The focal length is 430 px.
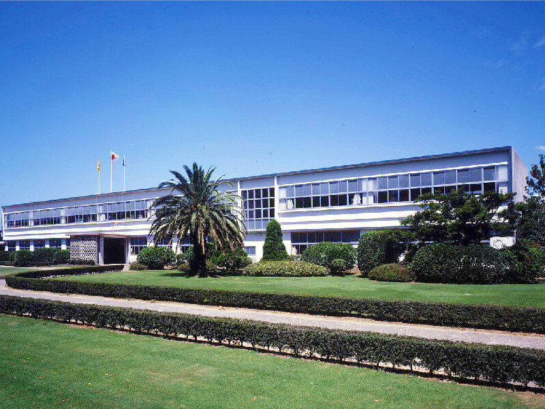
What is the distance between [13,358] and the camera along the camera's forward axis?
1123 centimetres

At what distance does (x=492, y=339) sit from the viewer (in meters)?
12.8

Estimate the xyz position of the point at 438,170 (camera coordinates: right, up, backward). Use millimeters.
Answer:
(12339, 2503, -32286)

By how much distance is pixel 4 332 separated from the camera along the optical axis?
14840mm

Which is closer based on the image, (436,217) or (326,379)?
(326,379)

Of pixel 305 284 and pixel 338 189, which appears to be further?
pixel 338 189

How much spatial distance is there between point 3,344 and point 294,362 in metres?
8.91

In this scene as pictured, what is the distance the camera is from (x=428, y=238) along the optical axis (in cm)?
2713

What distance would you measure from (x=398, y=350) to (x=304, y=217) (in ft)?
95.6

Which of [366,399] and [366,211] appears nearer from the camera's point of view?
[366,399]

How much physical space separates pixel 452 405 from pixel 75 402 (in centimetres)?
679

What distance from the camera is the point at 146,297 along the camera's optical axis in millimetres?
22155

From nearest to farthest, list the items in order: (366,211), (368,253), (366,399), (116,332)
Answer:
(366,399) < (116,332) < (368,253) < (366,211)

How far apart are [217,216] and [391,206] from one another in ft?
44.5

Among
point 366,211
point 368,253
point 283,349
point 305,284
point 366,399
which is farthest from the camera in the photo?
point 366,211

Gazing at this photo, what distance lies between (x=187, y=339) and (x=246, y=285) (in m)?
12.5

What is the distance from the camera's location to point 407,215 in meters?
33.2

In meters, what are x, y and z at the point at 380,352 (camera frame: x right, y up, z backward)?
(2.43, -3.32, -9.78)

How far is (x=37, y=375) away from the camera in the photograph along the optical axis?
31.9ft

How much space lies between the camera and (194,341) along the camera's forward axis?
1286 cm

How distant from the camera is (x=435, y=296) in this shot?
1865 cm

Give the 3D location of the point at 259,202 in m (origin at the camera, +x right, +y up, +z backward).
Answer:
(-1.29, 0.16, -42.13)

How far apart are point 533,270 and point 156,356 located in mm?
20209
